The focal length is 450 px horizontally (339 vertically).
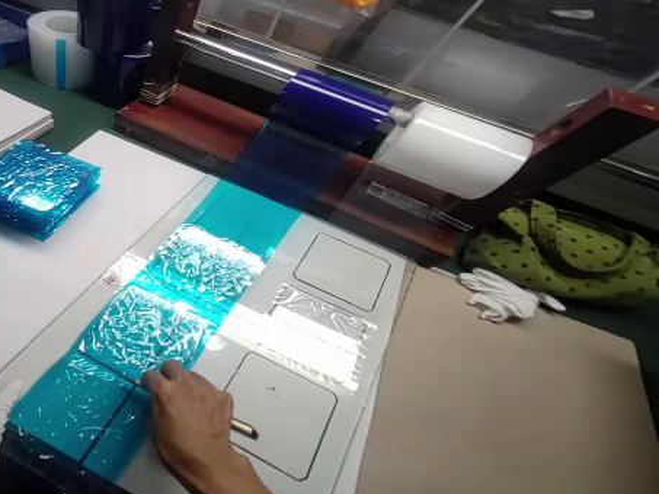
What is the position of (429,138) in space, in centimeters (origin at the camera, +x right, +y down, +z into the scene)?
(11.4, -17.6, 59.7)

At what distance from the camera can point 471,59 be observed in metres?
0.655

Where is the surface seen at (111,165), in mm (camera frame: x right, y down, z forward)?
(-316, -156, 609)

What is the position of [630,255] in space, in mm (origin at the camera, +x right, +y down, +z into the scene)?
(408, 1, 870)

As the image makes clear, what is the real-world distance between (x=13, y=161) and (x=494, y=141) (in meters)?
0.600

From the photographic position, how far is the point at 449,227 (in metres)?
0.768

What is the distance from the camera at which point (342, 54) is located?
26.62 inches

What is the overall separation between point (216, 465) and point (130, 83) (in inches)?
26.72

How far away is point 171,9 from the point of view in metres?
0.487

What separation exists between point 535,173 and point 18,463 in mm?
681

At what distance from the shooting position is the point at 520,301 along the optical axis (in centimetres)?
77.3

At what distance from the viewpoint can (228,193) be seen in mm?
669

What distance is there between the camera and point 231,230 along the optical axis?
652 millimetres

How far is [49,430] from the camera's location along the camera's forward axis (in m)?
0.413

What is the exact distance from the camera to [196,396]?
40.8 centimetres

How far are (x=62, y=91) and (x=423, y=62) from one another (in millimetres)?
581

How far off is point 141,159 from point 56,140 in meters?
0.145
